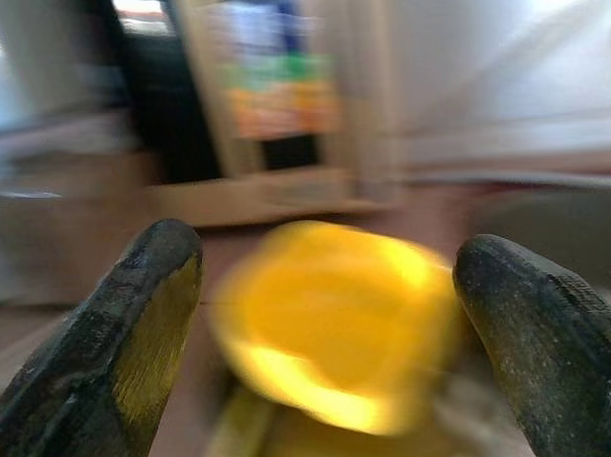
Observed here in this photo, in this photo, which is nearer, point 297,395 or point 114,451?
point 114,451

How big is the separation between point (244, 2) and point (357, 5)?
8.2cm

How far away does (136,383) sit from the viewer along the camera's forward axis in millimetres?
65

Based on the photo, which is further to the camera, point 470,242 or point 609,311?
point 470,242

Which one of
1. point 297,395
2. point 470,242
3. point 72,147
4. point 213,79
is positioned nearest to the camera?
point 470,242

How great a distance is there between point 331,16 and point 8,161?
24.7cm

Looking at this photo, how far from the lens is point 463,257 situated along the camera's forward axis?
0.327ft

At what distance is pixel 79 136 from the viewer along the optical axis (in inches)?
11.30

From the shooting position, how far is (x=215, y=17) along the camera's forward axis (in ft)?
0.991

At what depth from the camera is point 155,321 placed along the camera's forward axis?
0.229ft

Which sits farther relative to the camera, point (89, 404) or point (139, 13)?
point (139, 13)

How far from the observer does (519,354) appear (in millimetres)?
76

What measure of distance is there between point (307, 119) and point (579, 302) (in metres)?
0.281

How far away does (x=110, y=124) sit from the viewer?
1.004 feet

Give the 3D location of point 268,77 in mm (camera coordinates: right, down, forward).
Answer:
(-30, -118, 315)

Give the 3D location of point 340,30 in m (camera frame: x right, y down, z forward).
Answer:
(0.025, -0.144, 0.292)

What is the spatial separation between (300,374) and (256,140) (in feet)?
0.746

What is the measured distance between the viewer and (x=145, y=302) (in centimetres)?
6.6

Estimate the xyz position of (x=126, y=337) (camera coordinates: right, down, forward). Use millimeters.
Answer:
(-27, 16, 61)

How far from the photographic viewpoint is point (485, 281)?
0.088 m

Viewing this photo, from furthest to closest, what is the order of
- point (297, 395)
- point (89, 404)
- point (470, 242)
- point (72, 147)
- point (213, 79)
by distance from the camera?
1. point (213, 79)
2. point (72, 147)
3. point (297, 395)
4. point (470, 242)
5. point (89, 404)

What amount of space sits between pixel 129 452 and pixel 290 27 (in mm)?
296

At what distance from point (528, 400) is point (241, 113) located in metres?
0.302
